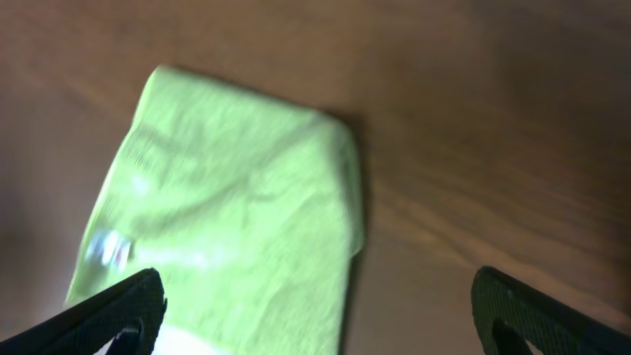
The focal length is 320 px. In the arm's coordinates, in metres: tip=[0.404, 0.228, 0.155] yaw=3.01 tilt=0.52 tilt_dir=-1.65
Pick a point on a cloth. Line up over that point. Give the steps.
Cloth: at (229, 196)
Where the gripper would land: (319, 237)
Offset right in the image ≈ -0.074 m
Offset up in the image ≈ 0.032 m
Image right, in the arm's axes = (cos(yaw), sin(yaw)) = (cos(3.01), sin(3.01)) = (-0.991, 0.131)
Image up, in the arm's axes = (-sin(yaw), cos(yaw)) = (-0.131, -0.991)
Move = offset right * image right + offset up * image up = -0.074 * (-0.991, 0.131) + 0.032 * (-0.131, -0.991) = (0.069, -0.041) m
Target = tip + move = (0.404, 0.228) + (0.069, -0.041) = (0.473, 0.187) m
Length of the move = sqrt(0.069^2 + (-0.041)^2) = 0.080 m
Lined up already (within 0.02 m)? 0.080 >= 0.02, so no
